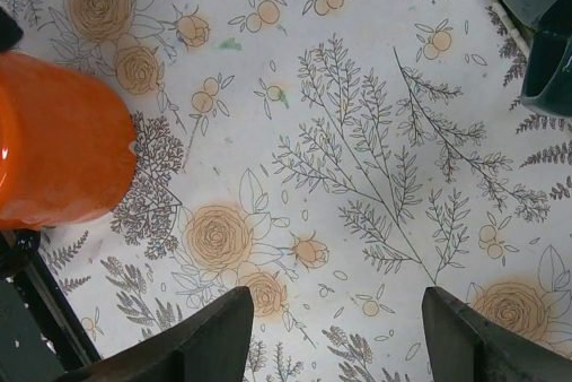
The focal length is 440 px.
Is the teal mug located at (559, 79) to the left or right of the gripper in the image?

right

Moving the orange mug located at (55, 161) toward the teal mug located at (559, 79): is that a move to the left or to the right in this view?

right

The teal mug located at (559, 79) stays where it is. Does the orange mug located at (55, 161) need to move up or down in the image to get there?

up

depth relative to the camera, the orange mug located at (55, 161) vs the teal mug located at (559, 79): farther or closer?

farther

